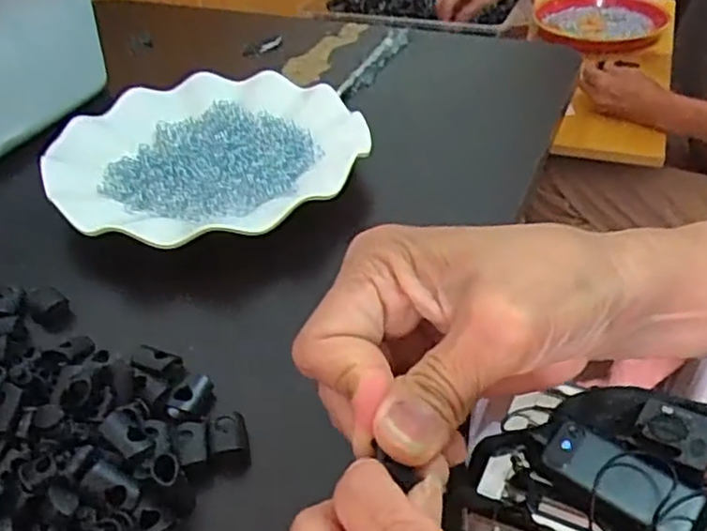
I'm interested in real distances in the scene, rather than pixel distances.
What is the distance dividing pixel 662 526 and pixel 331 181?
50.4 cm

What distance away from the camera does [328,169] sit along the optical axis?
39.7 cm

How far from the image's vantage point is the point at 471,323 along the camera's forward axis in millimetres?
196

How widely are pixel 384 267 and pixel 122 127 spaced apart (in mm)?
293

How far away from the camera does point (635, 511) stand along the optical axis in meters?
0.674

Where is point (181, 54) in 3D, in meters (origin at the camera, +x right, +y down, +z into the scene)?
(-0.145, -0.177, 0.579)

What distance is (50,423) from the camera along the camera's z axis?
261 mm

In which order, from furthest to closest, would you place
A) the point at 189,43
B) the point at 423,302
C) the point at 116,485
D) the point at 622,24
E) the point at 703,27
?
the point at 703,27
the point at 622,24
the point at 189,43
the point at 116,485
the point at 423,302

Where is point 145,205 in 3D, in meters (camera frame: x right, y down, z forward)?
(-0.118, -0.034, 0.390)

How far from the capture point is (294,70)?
0.542m

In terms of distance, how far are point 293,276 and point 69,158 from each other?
0.515 ft

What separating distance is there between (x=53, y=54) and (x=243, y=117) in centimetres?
17.7

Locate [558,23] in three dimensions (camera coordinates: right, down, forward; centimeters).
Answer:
(33.7, -39.7, 113.1)

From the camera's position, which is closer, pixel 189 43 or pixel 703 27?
pixel 189 43

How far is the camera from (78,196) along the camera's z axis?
0.385 metres

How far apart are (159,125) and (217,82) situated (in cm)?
5.1

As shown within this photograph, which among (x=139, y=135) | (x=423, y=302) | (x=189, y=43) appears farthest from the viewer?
(x=189, y=43)

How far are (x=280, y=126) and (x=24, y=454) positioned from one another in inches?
10.05

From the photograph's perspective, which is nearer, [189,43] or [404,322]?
[404,322]

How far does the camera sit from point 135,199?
0.391 metres

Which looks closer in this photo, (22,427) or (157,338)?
(22,427)

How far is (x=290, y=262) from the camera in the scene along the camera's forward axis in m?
0.371

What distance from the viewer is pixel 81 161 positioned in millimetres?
415
